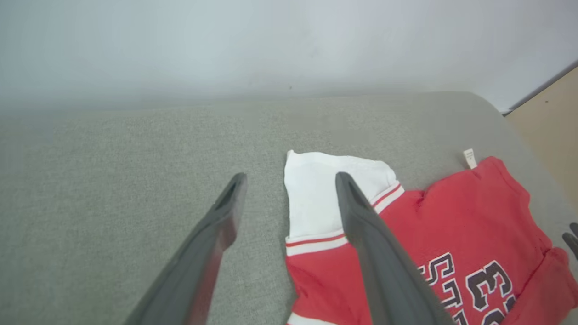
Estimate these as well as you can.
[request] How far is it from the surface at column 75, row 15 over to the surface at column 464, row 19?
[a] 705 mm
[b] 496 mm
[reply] [a] 705 mm
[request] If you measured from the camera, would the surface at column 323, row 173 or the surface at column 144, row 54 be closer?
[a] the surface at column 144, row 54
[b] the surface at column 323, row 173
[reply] [b] the surface at column 323, row 173
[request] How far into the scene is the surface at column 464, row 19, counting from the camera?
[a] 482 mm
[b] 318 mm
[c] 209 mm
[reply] [a] 482 mm
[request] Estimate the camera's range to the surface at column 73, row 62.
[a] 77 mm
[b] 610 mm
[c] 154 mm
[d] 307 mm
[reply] [d] 307 mm
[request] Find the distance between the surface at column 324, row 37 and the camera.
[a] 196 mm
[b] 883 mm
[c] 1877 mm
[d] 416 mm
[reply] [d] 416 mm
